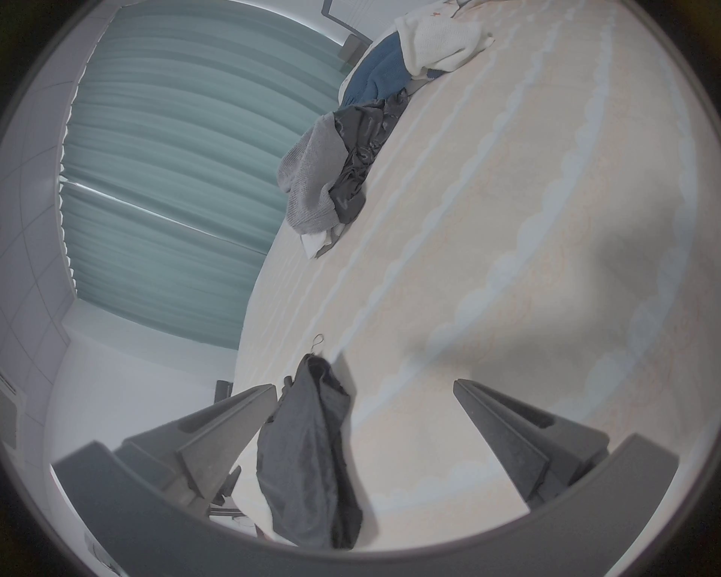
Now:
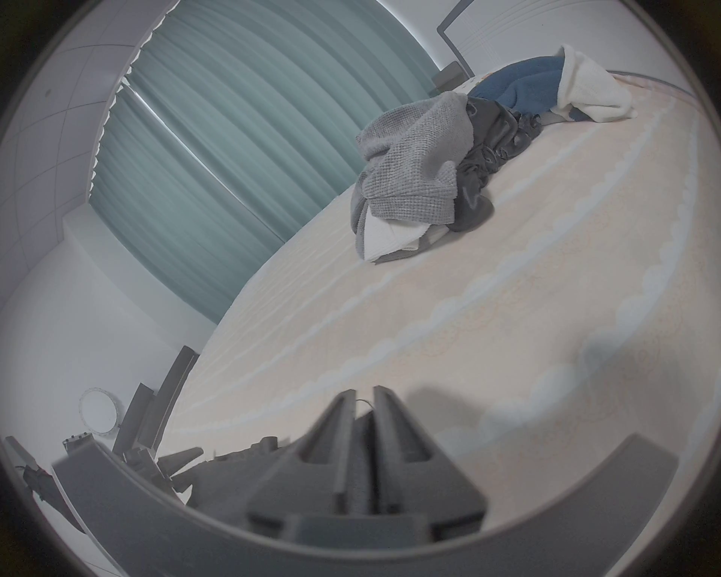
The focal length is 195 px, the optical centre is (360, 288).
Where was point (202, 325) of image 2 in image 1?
[224, 355]
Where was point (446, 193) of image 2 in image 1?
[326, 210]
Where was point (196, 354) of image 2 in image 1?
[230, 383]
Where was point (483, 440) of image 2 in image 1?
[354, 330]
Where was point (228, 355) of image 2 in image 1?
[255, 360]
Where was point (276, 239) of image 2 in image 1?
[258, 255]
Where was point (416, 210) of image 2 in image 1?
[314, 227]
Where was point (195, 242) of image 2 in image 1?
[189, 287]
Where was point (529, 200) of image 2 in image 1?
[381, 186]
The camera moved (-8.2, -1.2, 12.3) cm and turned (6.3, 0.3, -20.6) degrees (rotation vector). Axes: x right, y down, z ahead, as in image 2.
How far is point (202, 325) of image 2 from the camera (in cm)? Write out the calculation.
Same point in image 1: (224, 355)
Lens distortion: too large to triangulate
Depth ≈ 199.4 cm
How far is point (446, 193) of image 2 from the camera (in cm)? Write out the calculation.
Same point in image 1: (326, 210)
Lens distortion: too large to triangulate
Depth ≈ 13.9 cm
